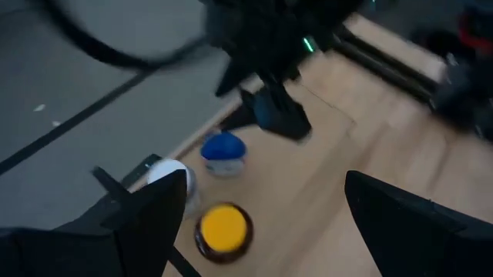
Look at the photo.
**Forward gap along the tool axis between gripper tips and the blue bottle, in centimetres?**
24.0 centimetres

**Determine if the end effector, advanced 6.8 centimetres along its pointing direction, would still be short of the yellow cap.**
yes

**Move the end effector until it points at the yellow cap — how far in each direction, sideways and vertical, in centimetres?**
left by 3.7 centimetres / down by 12.3 centimetres

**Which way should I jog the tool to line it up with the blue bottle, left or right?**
left

